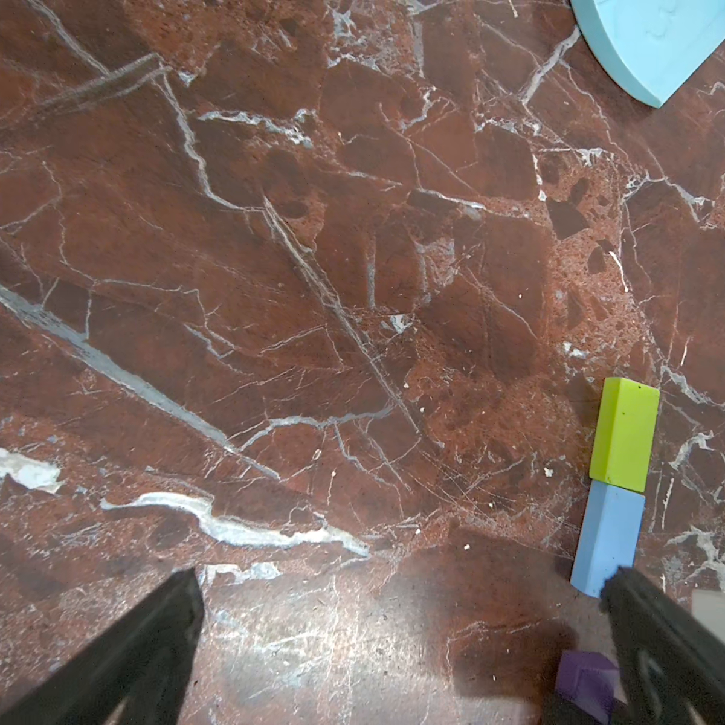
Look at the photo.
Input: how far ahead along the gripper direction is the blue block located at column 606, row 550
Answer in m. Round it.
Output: Looks like 0.10m.
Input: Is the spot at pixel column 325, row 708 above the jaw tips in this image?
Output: No.
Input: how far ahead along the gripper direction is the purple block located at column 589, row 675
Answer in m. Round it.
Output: Looks like 0.06m.
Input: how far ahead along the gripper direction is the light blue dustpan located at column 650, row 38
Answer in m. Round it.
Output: Looks like 0.28m.
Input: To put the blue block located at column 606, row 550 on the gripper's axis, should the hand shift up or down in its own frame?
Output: In the gripper's frame, the vertical direction toward the blue block located at column 606, row 550 is down.
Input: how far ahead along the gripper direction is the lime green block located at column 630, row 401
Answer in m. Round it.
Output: Looks like 0.15m.
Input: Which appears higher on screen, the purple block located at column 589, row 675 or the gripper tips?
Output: The gripper tips are higher in the image.
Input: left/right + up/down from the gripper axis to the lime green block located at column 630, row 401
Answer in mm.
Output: Move the gripper 137mm to the right and 43mm down.
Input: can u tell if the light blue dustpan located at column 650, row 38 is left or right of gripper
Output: Going by the photo, right.
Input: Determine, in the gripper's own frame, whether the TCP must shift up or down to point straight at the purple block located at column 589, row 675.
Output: For pointing at the purple block located at column 589, row 675, the required vertical shift in the gripper's own frame is down.
